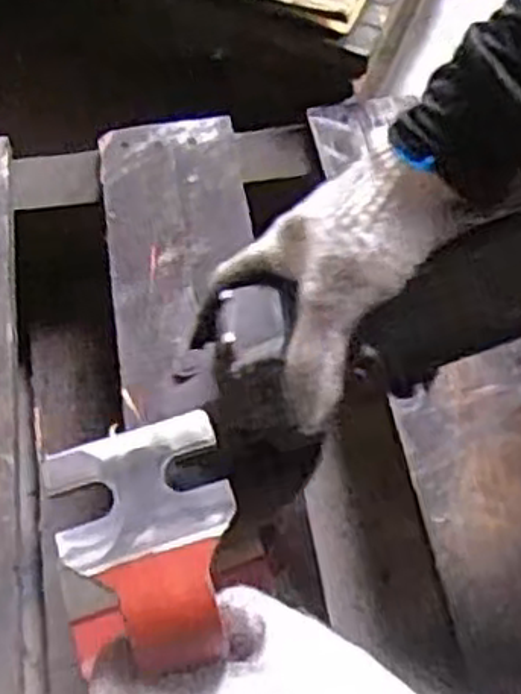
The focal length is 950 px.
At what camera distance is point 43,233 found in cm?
68.6

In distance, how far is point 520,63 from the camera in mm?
394

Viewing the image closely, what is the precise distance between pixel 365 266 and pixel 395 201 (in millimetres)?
32

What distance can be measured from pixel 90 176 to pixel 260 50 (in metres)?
0.171

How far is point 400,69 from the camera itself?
895 millimetres

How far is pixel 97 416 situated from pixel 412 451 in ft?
0.804

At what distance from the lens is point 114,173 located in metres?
0.664

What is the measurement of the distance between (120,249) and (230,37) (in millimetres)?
212

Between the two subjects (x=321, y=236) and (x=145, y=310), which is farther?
(x=145, y=310)

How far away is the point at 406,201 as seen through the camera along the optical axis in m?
0.417

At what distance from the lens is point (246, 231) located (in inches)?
25.68

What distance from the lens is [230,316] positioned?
472 millimetres

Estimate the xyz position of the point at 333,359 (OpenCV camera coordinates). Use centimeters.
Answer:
(3.3, 0.4, 43.8)

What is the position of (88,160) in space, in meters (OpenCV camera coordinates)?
(-0.127, -0.138, 0.690)

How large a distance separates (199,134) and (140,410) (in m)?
0.218

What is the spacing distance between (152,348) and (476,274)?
0.741 feet

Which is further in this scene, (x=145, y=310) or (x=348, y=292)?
(x=145, y=310)

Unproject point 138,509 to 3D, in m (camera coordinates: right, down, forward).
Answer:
(-0.048, 0.062, 0.389)

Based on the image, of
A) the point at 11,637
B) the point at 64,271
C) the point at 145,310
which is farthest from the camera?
the point at 64,271

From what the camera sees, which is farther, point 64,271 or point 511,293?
point 64,271

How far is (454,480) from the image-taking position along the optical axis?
0.573 meters

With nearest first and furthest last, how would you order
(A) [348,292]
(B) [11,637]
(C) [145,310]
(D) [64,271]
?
(A) [348,292]
(B) [11,637]
(C) [145,310]
(D) [64,271]

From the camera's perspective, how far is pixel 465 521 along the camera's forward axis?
561 mm
